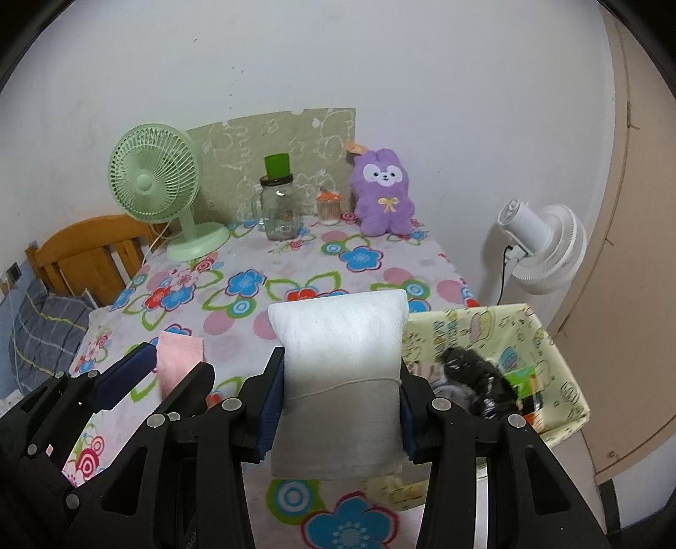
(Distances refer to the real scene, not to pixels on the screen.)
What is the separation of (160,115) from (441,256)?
0.79m

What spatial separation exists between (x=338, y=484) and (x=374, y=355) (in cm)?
19.0

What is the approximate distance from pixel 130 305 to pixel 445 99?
0.87 m

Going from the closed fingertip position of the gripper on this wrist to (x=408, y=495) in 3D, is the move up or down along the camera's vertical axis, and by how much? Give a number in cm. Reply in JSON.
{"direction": "down", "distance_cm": 8.6}

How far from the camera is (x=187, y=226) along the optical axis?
54.3 centimetres

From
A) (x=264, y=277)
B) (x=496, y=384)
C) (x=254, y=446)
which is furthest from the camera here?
(x=264, y=277)

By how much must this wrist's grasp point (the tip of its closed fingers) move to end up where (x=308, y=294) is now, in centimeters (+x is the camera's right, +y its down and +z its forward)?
(-4.5, -2.8, 29.0)

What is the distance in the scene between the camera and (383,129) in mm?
552

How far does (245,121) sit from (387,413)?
67.3 cm

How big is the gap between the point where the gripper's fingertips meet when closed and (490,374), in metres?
0.15

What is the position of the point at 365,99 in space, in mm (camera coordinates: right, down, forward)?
(70, -457, 503)

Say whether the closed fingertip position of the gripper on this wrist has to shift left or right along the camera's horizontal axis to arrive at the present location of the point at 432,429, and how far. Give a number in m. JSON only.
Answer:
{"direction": "right", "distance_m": 0.029}

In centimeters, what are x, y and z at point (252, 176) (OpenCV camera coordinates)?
(-21.7, -29.4, 60.8)

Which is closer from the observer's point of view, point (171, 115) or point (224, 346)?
point (224, 346)

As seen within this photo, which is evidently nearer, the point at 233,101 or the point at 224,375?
the point at 224,375

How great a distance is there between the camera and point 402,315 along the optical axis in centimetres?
11.1

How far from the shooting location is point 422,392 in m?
0.09

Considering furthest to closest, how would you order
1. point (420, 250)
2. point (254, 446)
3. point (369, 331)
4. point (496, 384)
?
point (420, 250)
point (496, 384)
point (369, 331)
point (254, 446)

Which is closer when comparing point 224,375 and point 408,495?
point 408,495

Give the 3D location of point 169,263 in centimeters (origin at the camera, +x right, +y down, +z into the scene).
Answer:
(-39.3, -6.1, 52.4)

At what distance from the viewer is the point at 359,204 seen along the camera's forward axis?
0.56m

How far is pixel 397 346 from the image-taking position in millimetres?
99

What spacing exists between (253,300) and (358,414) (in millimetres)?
361

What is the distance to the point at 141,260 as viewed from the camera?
27.15 inches

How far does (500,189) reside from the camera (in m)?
0.65

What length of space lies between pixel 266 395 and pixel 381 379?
0.135 feet

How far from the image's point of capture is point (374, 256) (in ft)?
1.66
